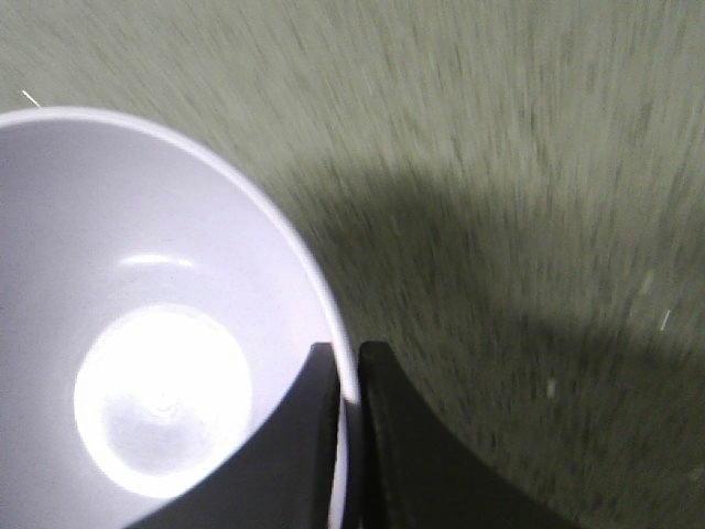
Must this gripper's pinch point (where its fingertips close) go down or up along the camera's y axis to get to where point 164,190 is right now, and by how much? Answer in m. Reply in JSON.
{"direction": "up", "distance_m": 0.044}

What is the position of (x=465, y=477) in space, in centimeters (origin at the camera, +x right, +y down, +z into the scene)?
(1.4, 2.9, 6.9)

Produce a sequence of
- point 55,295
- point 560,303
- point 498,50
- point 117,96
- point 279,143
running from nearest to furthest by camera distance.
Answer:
point 55,295, point 560,303, point 498,50, point 279,143, point 117,96

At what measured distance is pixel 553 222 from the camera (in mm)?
181

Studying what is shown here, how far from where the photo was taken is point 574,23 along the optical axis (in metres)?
0.192

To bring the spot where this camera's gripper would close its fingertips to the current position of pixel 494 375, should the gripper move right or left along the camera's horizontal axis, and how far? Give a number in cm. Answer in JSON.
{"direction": "right", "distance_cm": 4.6}

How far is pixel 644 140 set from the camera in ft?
0.578

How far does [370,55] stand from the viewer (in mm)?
219

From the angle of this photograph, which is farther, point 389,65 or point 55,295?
point 389,65

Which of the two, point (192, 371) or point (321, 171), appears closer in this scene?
point (192, 371)

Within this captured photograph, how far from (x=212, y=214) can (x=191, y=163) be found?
17 mm

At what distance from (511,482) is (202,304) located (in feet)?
0.359

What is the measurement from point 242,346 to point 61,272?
0.176ft

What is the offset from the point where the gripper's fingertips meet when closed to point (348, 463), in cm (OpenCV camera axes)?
(-0.1, 0.7, -2.7)

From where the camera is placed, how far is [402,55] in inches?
8.40

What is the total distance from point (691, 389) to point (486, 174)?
90mm

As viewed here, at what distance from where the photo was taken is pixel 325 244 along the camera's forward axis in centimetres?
21.0

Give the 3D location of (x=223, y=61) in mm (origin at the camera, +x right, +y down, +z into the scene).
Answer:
(-58, -84, 246)

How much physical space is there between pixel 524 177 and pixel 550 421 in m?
0.080

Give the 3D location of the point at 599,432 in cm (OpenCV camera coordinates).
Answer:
(7.4, 5.6, 16.5)

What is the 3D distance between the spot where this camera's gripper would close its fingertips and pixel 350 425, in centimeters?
2.5

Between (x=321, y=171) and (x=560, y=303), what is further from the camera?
(x=321, y=171)

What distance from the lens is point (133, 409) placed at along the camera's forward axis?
15.7 cm

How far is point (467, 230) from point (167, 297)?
0.333 ft

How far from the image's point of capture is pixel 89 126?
0.380ft

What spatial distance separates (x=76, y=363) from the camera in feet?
0.522

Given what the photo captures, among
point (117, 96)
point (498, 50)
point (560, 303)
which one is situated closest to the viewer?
point (560, 303)
